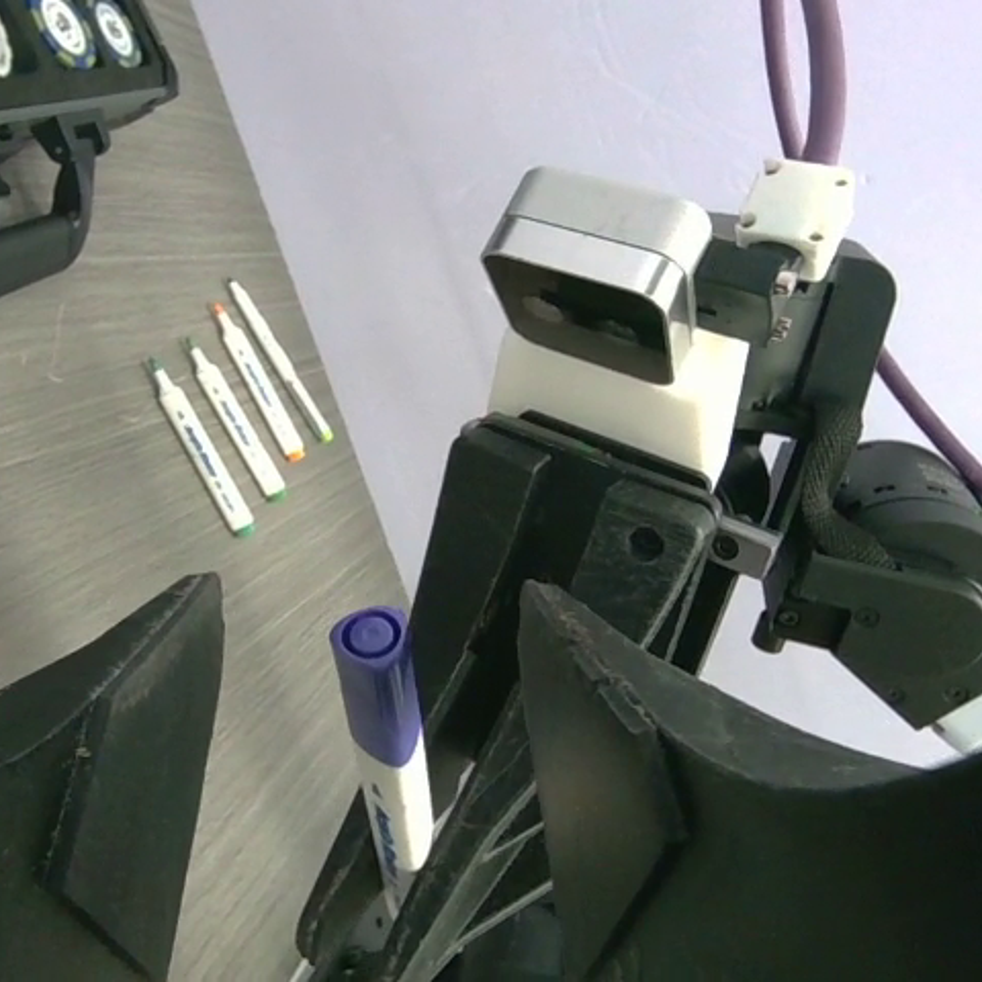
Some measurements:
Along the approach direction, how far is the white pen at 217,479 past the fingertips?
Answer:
0.246 metres
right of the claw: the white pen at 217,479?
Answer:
no
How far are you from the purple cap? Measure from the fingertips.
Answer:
0.015 metres
